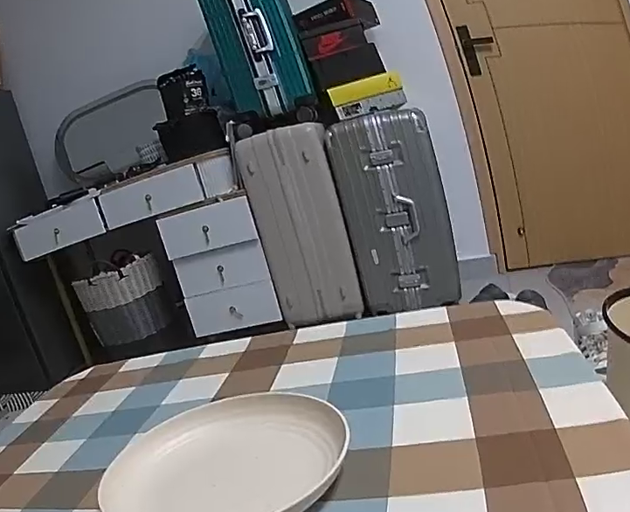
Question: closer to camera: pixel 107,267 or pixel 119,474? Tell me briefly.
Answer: It's pixel 119,474.

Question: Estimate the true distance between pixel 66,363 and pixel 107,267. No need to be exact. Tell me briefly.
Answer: Looks like 0.6 m.

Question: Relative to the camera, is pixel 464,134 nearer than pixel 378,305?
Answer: no

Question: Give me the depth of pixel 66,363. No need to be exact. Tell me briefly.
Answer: About 2.2 m.

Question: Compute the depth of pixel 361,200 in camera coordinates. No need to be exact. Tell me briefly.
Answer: It's about 1.8 m away.

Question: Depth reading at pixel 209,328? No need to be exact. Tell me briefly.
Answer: It's about 2.0 m away.

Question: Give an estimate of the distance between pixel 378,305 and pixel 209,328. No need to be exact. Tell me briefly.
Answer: Estimated: 0.6 m.

